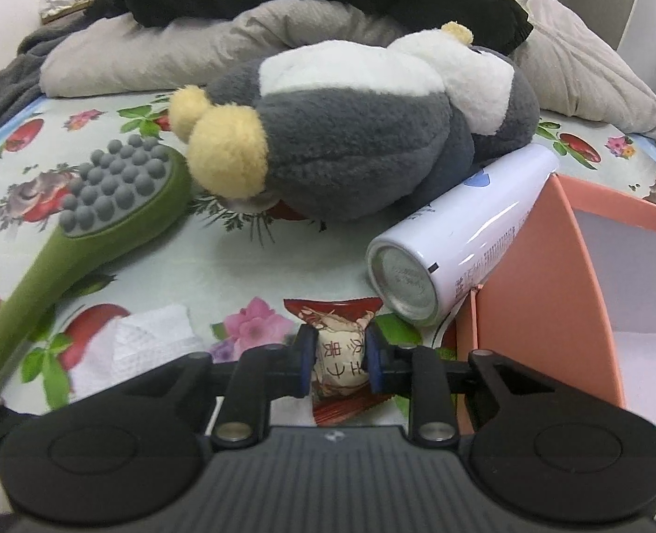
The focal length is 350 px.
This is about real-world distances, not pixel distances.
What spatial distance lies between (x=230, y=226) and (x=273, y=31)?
24.8 centimetres

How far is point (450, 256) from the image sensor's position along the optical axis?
0.173 metres

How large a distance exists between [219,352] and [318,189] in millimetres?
108

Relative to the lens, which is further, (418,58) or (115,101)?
(115,101)

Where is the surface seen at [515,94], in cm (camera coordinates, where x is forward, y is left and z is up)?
(22.7, -15.3, 13.8)

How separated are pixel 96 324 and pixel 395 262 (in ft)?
0.644

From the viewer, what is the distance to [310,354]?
4.19 inches

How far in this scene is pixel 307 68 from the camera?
0.622 feet

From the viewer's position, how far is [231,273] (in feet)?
0.732

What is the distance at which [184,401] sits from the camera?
0.222 ft

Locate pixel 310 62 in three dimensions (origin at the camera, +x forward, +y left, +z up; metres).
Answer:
(0.193, 0.012, 0.130)

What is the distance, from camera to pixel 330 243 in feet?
0.791

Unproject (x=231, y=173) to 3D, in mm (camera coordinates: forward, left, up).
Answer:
(158, 46, 44)

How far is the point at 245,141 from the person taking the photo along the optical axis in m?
0.150

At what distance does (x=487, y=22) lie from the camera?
28.1 cm

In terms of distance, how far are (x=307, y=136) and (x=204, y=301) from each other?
12.0 centimetres

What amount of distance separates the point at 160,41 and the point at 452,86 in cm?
39.1

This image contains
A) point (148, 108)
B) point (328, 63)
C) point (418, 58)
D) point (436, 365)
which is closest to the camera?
point (436, 365)

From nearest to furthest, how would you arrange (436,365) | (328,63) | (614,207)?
(436,365) → (614,207) → (328,63)

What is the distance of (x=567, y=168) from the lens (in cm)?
32.3

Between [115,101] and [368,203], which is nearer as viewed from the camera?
[368,203]

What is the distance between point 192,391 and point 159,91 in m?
0.421

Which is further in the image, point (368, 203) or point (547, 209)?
point (368, 203)
